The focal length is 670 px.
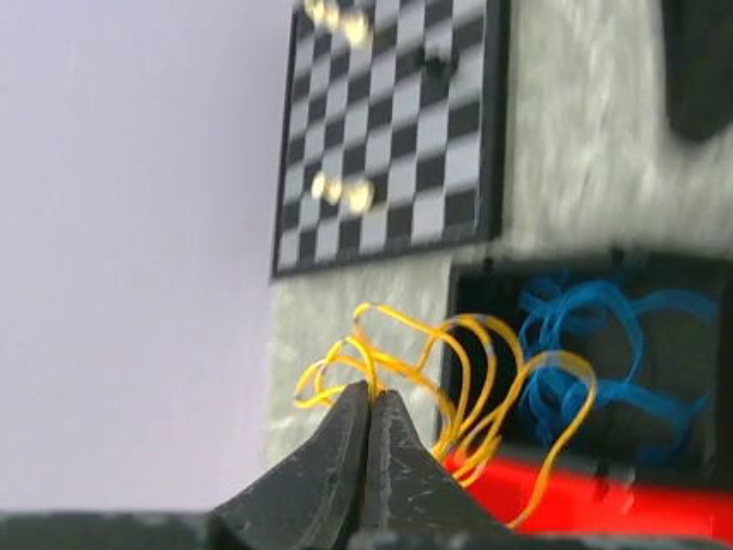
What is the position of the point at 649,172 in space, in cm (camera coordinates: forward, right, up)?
(41.7, 17.9, 6.5)

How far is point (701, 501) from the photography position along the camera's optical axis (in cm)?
30.9

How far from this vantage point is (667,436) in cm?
37.0

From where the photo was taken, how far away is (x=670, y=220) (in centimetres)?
40.1

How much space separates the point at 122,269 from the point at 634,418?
0.50 m

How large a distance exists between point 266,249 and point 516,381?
1.336 feet

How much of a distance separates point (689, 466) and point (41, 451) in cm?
54.9

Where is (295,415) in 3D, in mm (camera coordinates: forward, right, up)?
(696, -73, -147)

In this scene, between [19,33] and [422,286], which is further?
[19,33]

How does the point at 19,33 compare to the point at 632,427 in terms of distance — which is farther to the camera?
the point at 19,33

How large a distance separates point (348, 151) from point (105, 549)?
633mm

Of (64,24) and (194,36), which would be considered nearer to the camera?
(64,24)

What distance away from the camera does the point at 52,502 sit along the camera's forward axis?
620 mm

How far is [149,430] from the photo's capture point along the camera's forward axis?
0.68 m

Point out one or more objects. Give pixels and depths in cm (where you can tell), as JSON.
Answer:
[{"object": "yellow-orange cable", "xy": [447, 376]}, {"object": "red bin", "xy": [663, 518], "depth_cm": 30.9}, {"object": "blue cable", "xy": [612, 358]}]

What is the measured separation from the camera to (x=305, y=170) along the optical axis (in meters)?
0.71

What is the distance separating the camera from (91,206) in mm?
661

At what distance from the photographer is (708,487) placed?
31.0cm
